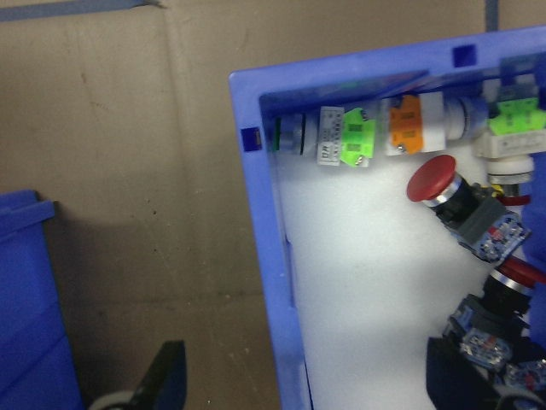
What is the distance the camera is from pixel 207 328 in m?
0.33

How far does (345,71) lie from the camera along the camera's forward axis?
0.16 m

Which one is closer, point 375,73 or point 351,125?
point 375,73

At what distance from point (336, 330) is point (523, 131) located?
18.3cm

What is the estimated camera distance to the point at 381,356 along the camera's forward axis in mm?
300

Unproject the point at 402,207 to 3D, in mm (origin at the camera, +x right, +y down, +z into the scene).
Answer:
(89, 3, 279)

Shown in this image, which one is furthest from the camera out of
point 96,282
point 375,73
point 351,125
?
point 96,282

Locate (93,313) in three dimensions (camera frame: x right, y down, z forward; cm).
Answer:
(-15.2, 9.1, 32.8)

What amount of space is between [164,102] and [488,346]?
11.26 inches

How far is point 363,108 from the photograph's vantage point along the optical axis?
247 millimetres

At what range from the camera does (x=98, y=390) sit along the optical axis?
1.117 ft

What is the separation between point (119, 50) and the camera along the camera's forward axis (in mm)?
290

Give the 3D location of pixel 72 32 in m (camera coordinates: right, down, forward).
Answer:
(-0.149, -0.126, 0.289)

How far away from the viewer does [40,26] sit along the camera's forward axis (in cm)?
28.8

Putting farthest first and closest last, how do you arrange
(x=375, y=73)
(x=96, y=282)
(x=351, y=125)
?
1. (x=96, y=282)
2. (x=351, y=125)
3. (x=375, y=73)

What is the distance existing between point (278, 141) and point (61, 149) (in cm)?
17.7

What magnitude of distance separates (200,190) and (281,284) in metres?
0.15

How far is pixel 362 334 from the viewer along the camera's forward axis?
297mm

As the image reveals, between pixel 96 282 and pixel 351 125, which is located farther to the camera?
pixel 96 282

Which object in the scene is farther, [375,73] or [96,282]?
[96,282]

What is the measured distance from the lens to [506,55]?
0.527 feet

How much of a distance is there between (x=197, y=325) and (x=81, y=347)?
0.332ft

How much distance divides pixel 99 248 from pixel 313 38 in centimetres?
23.2
